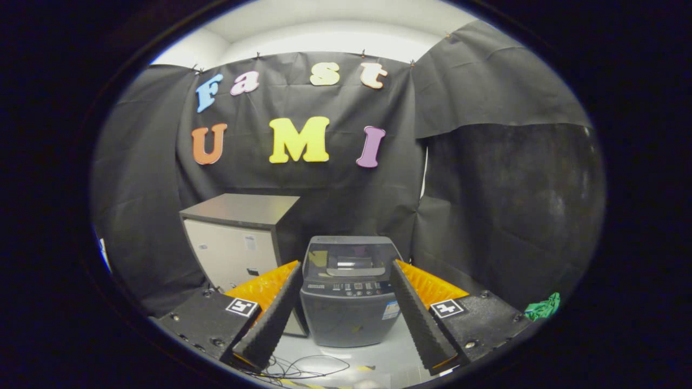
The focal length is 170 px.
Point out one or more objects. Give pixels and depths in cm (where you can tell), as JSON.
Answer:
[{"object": "black cloth wall", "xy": [486, 216], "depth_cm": 52.7}, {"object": "crumpled green cloth", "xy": [543, 307]}, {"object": "small top-loading washing machine", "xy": [348, 292]}, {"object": "cabinet", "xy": [238, 243], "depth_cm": 37.1}, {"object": "pale floor", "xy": [378, 354]}]

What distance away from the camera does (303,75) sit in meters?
0.68

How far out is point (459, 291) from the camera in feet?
0.27

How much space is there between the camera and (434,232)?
808 millimetres

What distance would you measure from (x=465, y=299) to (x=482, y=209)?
655 mm

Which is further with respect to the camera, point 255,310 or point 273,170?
point 273,170

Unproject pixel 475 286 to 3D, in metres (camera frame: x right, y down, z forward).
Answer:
(0.557, 0.459, 0.518)

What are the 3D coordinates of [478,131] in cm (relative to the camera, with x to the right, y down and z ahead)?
(49.0, -29.2, 48.3)

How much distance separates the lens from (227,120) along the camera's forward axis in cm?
67.8

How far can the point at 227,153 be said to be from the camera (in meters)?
0.73

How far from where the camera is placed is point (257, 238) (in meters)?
0.37

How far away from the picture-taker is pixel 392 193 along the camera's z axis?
0.88 metres

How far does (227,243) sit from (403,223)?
0.80m

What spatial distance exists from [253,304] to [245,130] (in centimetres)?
94.3

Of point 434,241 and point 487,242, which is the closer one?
point 487,242

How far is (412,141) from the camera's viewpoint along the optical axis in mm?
831

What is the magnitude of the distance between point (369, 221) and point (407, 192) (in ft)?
0.87

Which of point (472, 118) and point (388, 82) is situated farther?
point (388, 82)
